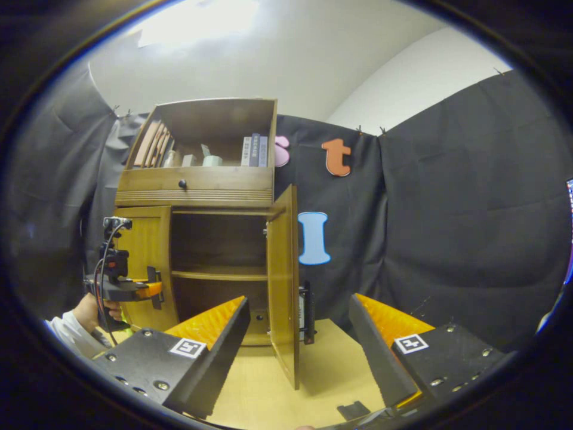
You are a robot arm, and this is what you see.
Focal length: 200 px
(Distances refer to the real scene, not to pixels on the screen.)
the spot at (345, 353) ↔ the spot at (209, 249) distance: 734 millimeters
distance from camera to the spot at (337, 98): 1967 millimeters
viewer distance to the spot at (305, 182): 1035 millimeters
